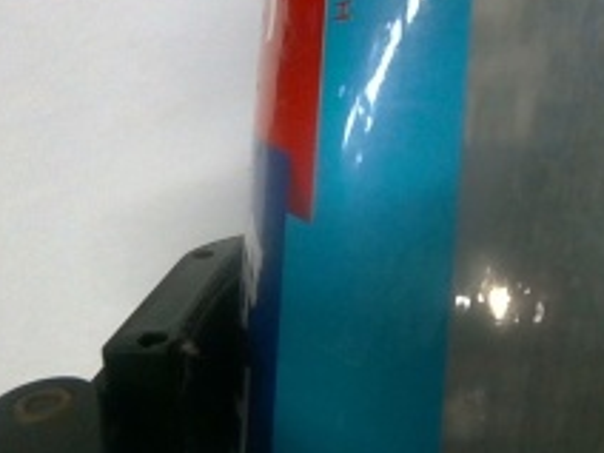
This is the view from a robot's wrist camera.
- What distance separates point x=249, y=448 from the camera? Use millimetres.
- about 73 mm
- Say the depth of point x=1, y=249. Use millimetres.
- about 187 mm
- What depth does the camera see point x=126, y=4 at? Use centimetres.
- about 16.4 cm
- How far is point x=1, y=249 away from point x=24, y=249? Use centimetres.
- about 0.9 cm
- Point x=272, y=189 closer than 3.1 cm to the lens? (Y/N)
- N
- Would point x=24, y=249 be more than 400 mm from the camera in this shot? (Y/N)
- N
